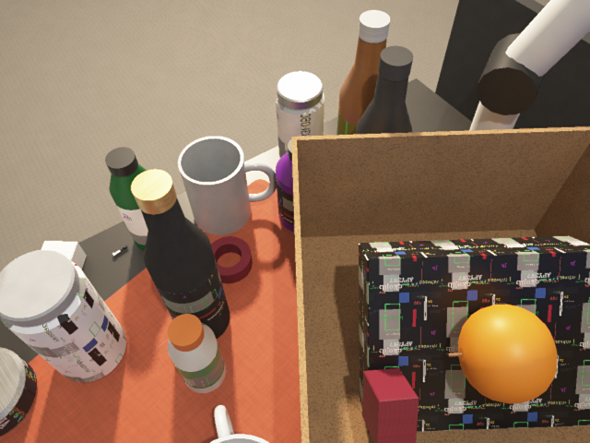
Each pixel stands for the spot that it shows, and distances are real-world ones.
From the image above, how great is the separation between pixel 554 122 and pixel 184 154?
0.508 metres

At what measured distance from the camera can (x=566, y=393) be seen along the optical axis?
441 millimetres

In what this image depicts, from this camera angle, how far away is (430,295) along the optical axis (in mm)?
423

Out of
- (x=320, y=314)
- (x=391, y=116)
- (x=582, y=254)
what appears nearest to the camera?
(x=582, y=254)

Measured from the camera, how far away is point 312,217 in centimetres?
58.6

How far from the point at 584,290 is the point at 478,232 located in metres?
0.202

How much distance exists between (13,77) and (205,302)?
192.4cm

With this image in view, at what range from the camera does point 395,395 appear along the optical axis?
0.393 meters

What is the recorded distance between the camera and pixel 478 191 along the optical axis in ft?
1.823

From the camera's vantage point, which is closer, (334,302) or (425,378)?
(425,378)

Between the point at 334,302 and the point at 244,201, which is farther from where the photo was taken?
the point at 244,201

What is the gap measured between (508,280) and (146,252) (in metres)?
0.308

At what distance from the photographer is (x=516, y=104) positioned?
1.812ft

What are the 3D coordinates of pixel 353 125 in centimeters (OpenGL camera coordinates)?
(6.7, 10.9, -57.7)

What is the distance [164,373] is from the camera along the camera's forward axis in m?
0.526

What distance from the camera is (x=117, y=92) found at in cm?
190.8

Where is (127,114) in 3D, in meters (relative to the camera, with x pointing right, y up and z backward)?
(-0.611, 0.389, -1.835)

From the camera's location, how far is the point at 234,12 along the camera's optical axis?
7.248ft

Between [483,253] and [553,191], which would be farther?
[553,191]

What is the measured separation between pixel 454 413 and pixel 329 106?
1.515 metres

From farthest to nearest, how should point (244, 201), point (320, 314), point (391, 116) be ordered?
1. point (244, 201)
2. point (320, 314)
3. point (391, 116)

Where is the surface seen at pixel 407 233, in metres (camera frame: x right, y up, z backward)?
(0.139, -0.014, -0.618)

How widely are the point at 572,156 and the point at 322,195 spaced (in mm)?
260
